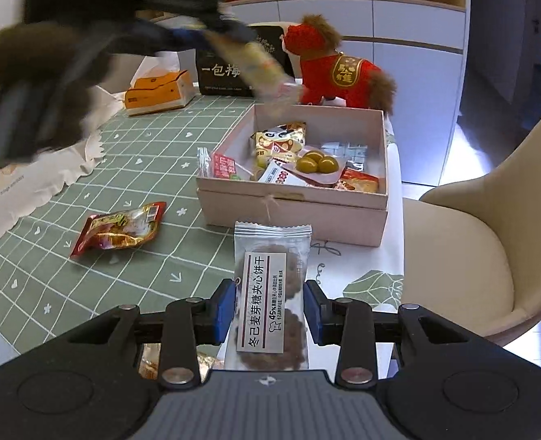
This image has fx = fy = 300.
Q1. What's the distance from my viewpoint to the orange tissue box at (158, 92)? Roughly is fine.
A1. 609 mm

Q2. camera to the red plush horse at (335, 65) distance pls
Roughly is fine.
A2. 474 mm

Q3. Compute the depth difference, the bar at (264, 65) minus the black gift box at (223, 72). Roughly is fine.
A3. -413 mm

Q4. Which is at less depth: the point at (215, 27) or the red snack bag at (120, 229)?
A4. the point at (215, 27)

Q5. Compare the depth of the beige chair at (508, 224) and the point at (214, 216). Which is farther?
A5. the beige chair at (508, 224)

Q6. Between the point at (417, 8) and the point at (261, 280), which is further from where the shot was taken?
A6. the point at (417, 8)

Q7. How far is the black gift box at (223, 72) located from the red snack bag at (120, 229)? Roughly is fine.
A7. 455 mm

